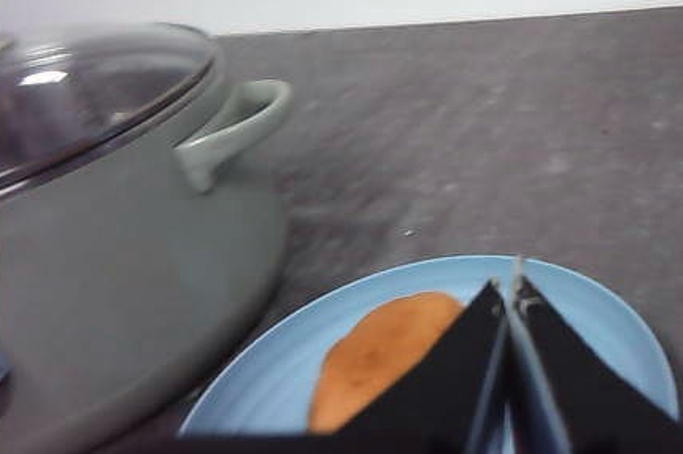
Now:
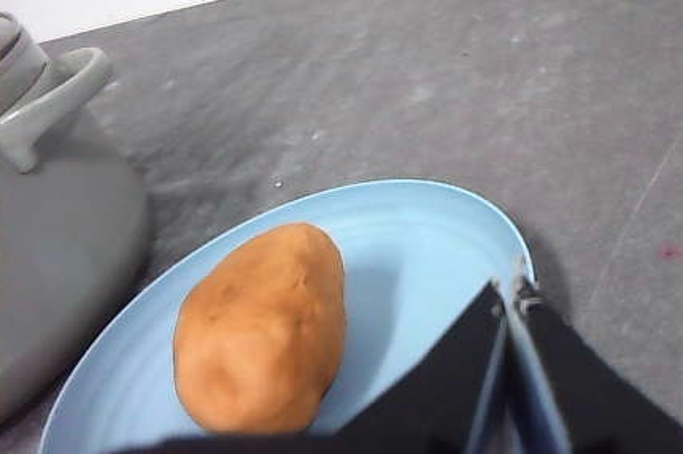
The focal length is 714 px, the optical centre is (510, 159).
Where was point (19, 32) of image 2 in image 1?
[213, 56]
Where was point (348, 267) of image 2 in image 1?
hidden
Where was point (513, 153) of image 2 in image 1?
[649, 250]
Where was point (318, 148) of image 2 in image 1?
[449, 202]
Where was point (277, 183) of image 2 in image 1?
[407, 231]
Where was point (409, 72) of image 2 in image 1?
[545, 139]
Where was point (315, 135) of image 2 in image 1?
[447, 188]
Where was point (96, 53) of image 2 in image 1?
[281, 90]
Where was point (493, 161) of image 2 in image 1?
[627, 254]
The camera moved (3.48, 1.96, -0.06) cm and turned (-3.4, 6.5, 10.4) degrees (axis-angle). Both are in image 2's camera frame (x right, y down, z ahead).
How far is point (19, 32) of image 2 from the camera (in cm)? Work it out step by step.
Match in image 1: (213, 56)
Lens distortion: small
With the camera's turn undone = (213, 56) rotated by (3.4, -6.5, -10.4) degrees = (91, 72)
Disparity in x = 91 - 19 = 72 px
Pixels from centre = 91 - 510 = -419 px
Depth = (focal length * move right - pixels from centre * move ahead) / disparity = (714 * 3.48 - (-419) * (-0.06)) / 72 = (2484.72 - 25.14) / 72 = 2459.58 / 72 = 34.2 cm
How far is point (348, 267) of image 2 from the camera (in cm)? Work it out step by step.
Match in image 1: hidden, so can't triangulate
Depth ≈ 34.6 cm
